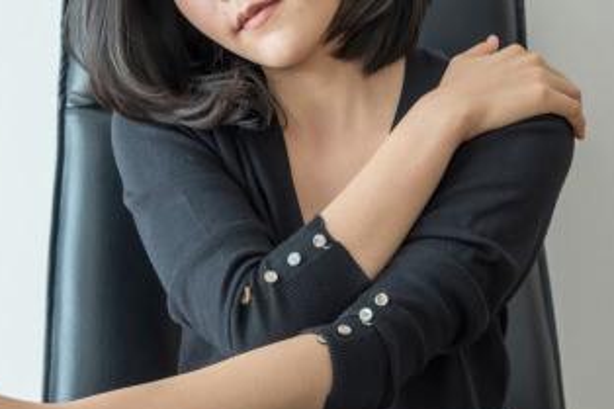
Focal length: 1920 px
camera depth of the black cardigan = 5.4 ft
